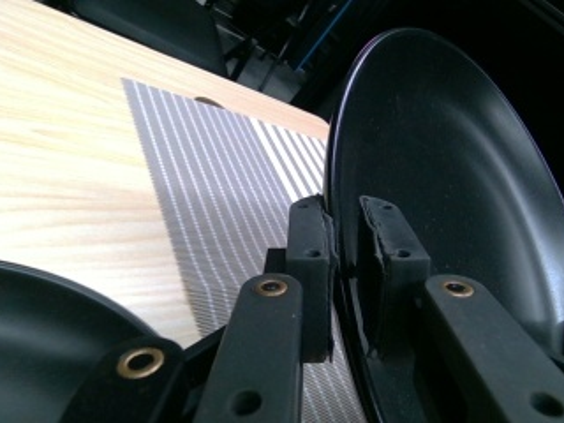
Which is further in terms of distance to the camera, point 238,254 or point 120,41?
point 120,41

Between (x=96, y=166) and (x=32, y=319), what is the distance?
0.139m

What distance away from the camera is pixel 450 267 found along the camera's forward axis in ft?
0.603

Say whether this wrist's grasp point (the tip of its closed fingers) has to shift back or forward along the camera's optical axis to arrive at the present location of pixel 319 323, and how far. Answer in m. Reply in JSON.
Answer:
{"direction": "back", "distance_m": 0.033}

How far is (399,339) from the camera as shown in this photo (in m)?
0.079

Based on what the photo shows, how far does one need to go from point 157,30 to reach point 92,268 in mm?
869

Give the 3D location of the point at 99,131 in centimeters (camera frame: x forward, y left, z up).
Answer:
(29.7, 13.6, 6.0)

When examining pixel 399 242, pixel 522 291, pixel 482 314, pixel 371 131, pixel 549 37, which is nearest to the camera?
pixel 482 314

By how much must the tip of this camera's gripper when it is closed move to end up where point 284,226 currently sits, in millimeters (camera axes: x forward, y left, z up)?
(251, 15, -7)

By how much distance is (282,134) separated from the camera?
19.25 inches

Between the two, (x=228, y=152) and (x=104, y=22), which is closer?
(x=228, y=152)

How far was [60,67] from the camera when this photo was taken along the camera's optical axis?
0.318m

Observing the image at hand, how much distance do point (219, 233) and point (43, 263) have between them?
0.122m

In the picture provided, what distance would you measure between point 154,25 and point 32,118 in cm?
78.8

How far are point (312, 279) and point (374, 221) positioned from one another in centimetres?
2.4

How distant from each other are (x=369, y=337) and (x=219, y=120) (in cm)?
36.6

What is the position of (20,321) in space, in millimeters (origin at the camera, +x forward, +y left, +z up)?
(159, 103, -44)

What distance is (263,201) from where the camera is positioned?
36.9 centimetres

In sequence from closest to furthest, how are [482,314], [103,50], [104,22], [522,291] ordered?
[482,314] → [522,291] → [103,50] → [104,22]

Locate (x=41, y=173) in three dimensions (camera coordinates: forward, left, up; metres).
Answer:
(0.244, 0.146, 0.023)

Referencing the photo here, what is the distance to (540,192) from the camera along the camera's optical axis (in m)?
0.217

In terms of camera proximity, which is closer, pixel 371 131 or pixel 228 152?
pixel 371 131

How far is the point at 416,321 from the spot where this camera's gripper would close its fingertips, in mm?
41

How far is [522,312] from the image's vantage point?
19.9cm

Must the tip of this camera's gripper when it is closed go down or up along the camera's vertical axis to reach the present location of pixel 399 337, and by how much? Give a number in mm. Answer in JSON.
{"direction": "down", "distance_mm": 19}

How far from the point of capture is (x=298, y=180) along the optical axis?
43.8 cm

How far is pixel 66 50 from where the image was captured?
1.103 feet
